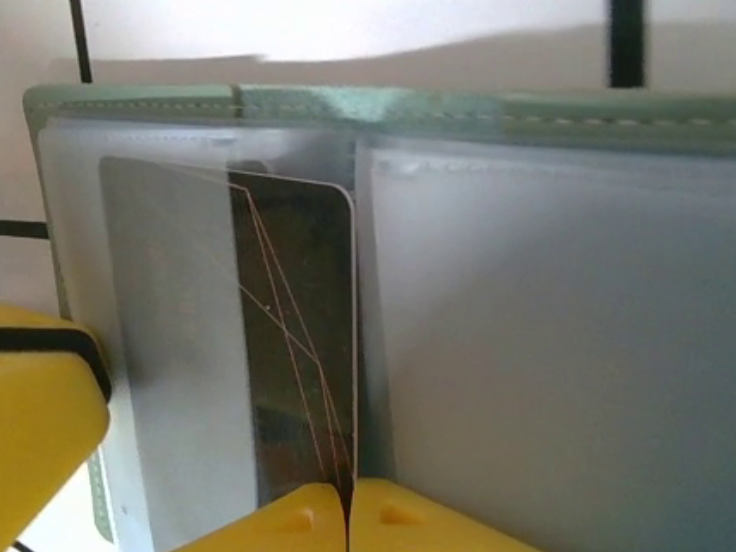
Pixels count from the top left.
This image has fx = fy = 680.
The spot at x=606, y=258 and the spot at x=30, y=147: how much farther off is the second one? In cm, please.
about 8.0 centimetres
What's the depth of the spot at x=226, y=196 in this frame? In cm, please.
about 9.4 centimetres
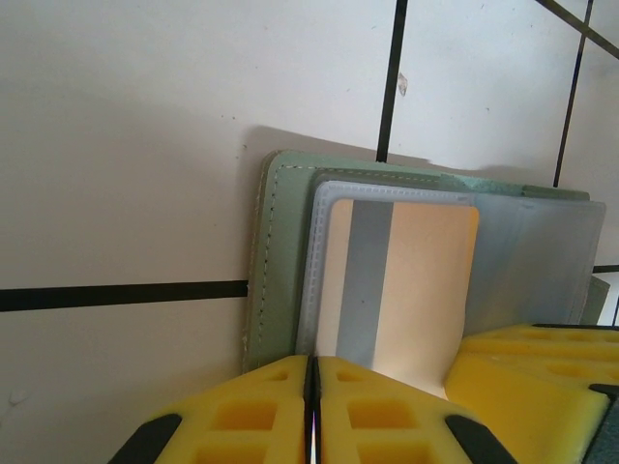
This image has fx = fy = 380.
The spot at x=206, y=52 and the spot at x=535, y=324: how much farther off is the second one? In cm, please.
about 6.4 centimetres
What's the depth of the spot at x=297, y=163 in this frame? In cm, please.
about 8.6 centimetres
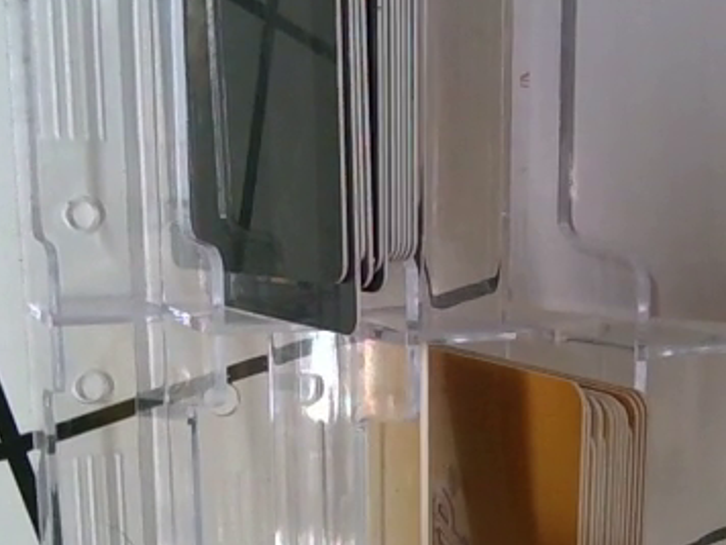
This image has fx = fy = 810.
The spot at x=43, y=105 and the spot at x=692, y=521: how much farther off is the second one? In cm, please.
about 6.7 centimetres
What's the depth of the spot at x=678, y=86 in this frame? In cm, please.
about 11.1 centimetres
